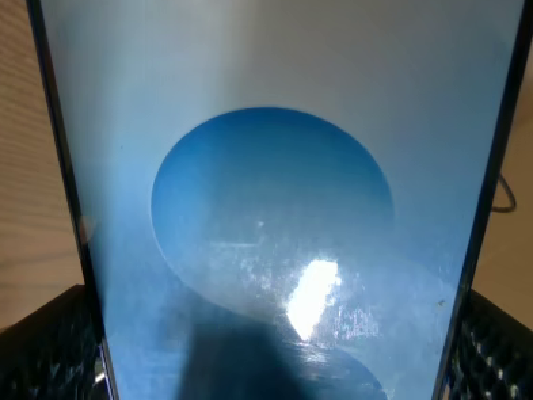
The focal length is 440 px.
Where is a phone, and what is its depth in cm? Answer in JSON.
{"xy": [282, 53], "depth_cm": 7.1}
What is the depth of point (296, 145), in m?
0.076
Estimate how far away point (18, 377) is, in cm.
6.6
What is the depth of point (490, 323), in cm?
7.7
